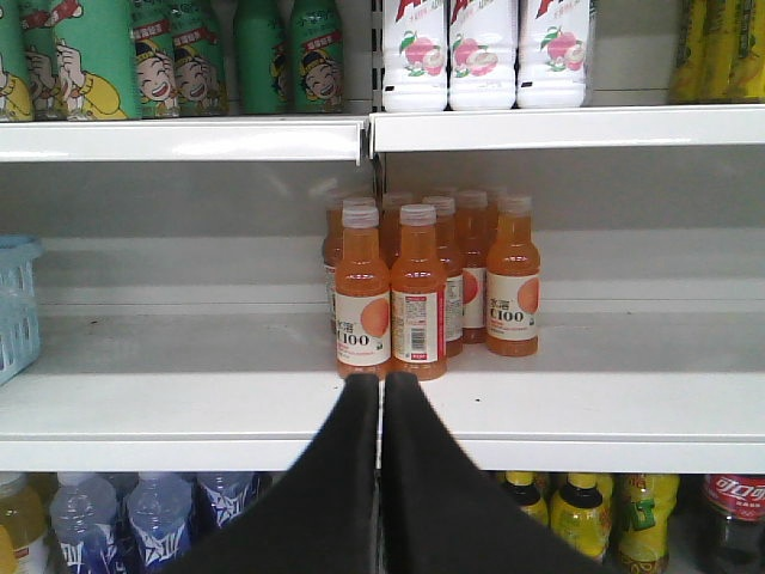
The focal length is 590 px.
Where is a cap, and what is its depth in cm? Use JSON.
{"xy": [421, 214], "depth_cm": 63.8}
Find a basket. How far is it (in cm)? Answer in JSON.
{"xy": [19, 328], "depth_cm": 69.9}
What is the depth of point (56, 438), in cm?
57.8
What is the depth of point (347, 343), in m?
0.66
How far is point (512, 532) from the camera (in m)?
0.07
